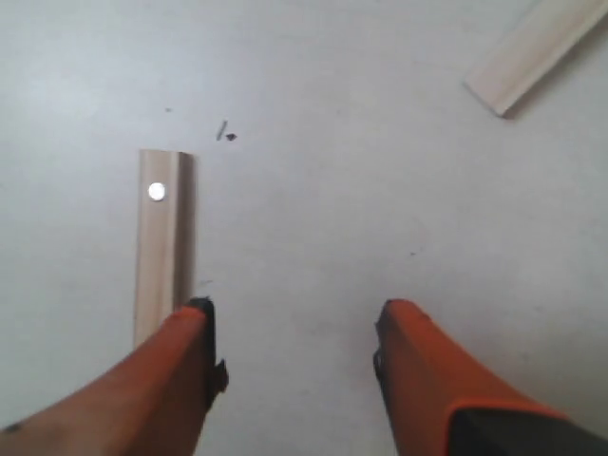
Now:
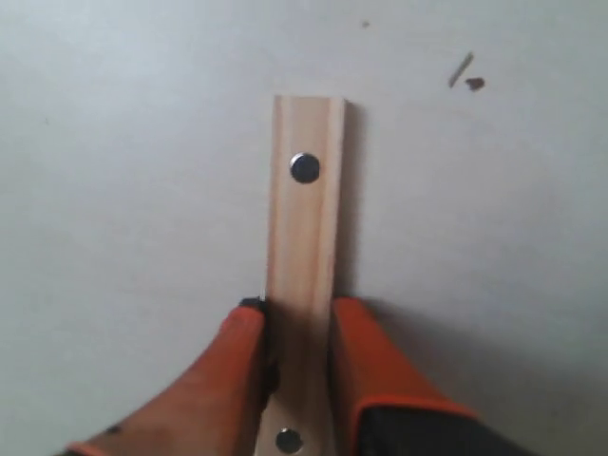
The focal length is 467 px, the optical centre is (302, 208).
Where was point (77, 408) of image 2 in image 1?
[26, 369]
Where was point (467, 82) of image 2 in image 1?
[227, 136]
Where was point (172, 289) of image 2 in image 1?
[78, 280]
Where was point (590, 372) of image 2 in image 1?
[322, 301]
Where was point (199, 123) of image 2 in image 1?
[86, 176]
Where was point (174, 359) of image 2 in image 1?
[83, 327]
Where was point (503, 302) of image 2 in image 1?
[267, 262]
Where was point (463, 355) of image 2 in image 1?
[249, 299]
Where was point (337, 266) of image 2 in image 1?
[171, 252]
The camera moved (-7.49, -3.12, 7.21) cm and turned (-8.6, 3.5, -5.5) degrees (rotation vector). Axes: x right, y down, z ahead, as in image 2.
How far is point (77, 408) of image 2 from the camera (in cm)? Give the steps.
In image 1: (26, 369)
Lens distortion: small
With the camera's turn undone = (26, 369) rotated by (8.6, -3.5, 5.5) degrees = (-14, 271)
Shift in y = 271 − 408 = -137 px
Pixels from centre = 271 − 208 = 63 px
Depth = (focal length × move down − pixels from centre × move ahead) / shift = (467 × (-3.12) − 63 × 7.21) / (-137) = (-1457.04 − 454.23) / (-137) = -1911.27 / (-137) = 14.0 cm
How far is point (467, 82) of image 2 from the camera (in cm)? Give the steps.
In image 1: (227, 136)
Lens distortion: small
With the camera's turn undone = (227, 136) rotated by (8.6, -3.5, 5.5) degrees = (205, 52)
Shift in x = 205 − 467 = -262 px
Pixels from centre = 205 − 302 = -97 px
Depth = (focal length × move right − pixels from centre × move ahead) / shift = (467 × (-7.49) − (-97) × 7.21) / (-262) = (-3497.83 − (-699.37)) / (-262) = -2798.46 / (-262) = 10.7 cm
